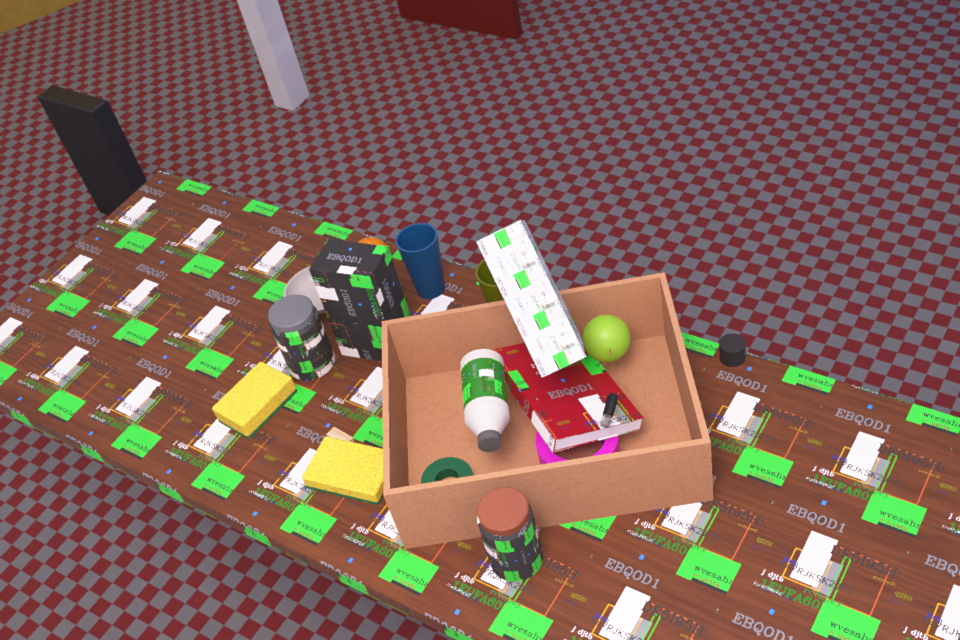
Depth comparison between the plug at <609, 410> and the spot at <435, 170>: which is farther?
1. the plug at <609, 410>
2. the spot at <435, 170>
Answer: 2. the spot at <435, 170>
Not the pixel distance, the real one: how far is the cylinder at <732, 350> from the spot at <435, 170>?
1. 6 feet
2. 10 feet
Answer: 1. 6 feet
Distance of the box at <358, 294> from the lens?
1. 3 feet
2. 11 feet
3. 1 foot
4. 5 feet
Answer: 4. 5 feet
Could you estimate how far the spot at <400, 293> is from the camera?
1. 10 feet
2. 3 feet
3. 2 feet
4. 5 feet
Answer: 4. 5 feet
Range to the cylinder at <732, 350>?
1. 10 feet
2. 5 feet
Answer: 2. 5 feet
I'd like the distance from the camera to the spot at <493, 595>.
1. 5 feet
2. 17 feet
3. 9 feet
Answer: 1. 5 feet
